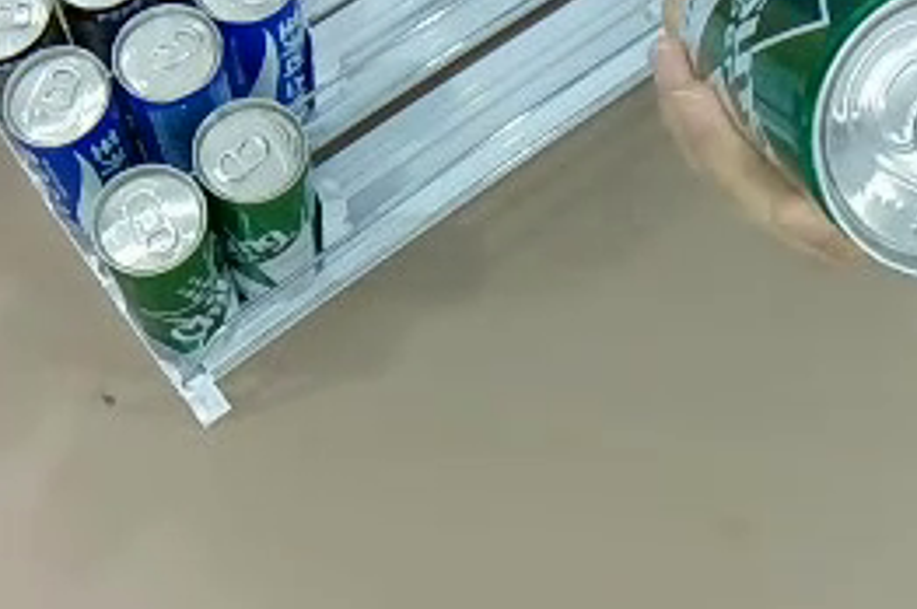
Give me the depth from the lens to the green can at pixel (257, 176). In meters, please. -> Its depth is about 0.535 m.
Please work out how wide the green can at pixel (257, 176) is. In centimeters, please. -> 4.5 cm wide.
